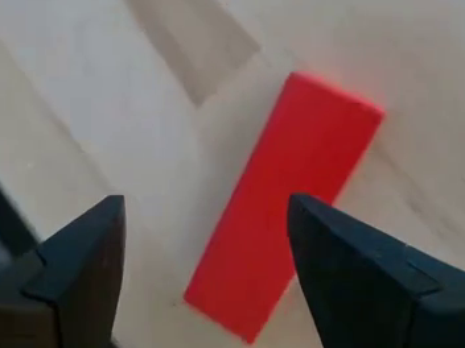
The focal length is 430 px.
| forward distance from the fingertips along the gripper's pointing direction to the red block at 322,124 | 2.3 cm |
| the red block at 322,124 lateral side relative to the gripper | right |
